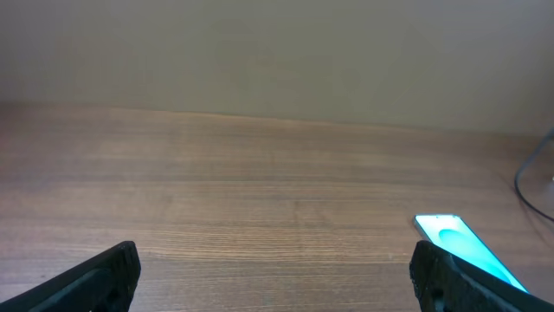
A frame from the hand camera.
What distance separates the phone from the camera? Answer in centimeters. No need to be exact. Number only. -> 36
In image terms, is the phone left of the end effector? True or false? -> false
